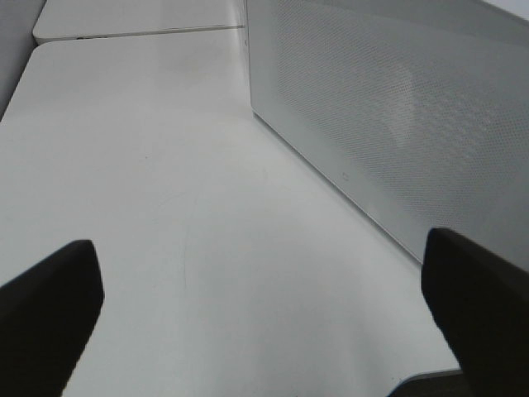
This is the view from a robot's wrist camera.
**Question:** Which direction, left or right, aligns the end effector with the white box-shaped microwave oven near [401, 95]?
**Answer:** Right.

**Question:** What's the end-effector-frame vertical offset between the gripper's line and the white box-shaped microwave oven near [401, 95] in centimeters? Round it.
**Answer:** Up 2 cm.

